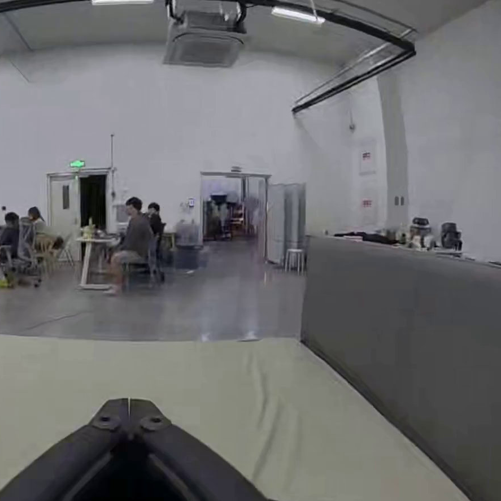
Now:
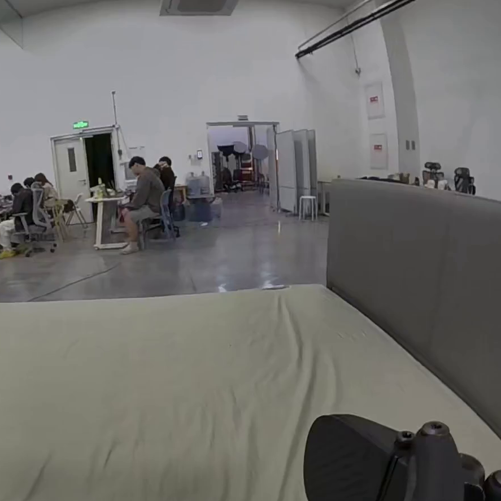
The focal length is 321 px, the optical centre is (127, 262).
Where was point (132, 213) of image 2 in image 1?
[120, 255]
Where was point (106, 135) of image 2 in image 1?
[101, 177]
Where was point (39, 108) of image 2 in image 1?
[39, 143]
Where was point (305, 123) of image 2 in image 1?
[296, 177]
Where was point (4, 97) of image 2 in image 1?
[6, 128]
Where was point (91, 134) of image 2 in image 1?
[87, 174]
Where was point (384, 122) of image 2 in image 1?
[375, 178]
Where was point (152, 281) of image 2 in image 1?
[133, 325]
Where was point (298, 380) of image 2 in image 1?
[259, 431]
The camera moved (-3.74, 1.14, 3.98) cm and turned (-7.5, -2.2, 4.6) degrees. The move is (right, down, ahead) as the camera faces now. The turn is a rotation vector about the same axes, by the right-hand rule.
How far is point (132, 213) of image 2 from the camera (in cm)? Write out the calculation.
In image 1: (120, 255)
Lens distortion: small
Without the rotation = (120, 255) rotated by (7.5, 2.2, -4.6) degrees = (130, 213)
Disparity in x = 130 − 132 = -2 px, too small to triangulate
Estimated depth ≈ 413.3 cm
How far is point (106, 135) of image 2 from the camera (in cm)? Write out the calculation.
In image 1: (101, 177)
Lens distortion: too large to triangulate
Estimated depth ≈ 665.3 cm
